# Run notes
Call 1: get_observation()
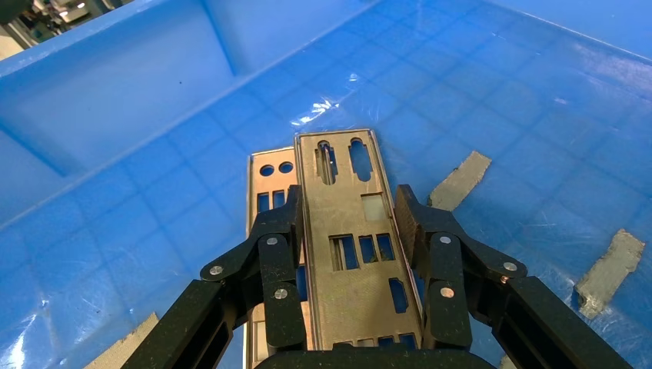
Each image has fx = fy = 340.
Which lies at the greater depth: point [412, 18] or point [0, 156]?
My answer is point [412, 18].
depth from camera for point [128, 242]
I'd estimate 0.189 m.
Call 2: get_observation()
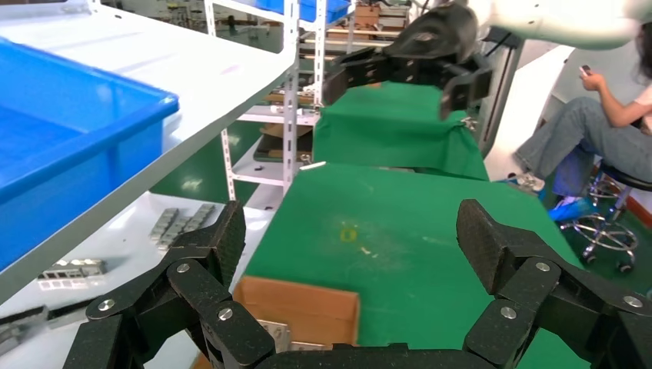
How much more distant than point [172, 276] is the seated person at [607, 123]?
Just about 1.462 m.
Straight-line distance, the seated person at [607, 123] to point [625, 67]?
Approximately 1.490 m.
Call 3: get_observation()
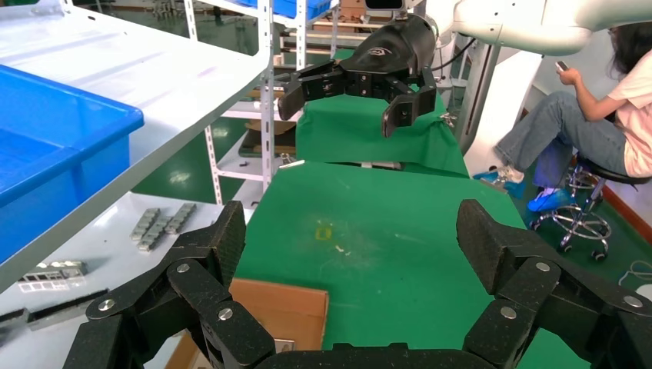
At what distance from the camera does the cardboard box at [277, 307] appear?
Approximately 0.537 m.
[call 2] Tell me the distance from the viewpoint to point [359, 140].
Somewhere near 1.373 m.
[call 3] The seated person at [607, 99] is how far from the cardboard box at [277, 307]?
Straight line: 1.805 m.
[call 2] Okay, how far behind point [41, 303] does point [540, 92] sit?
Roughly 0.992 m.
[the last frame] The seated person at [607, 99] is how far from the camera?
Its depth is about 1.533 m.
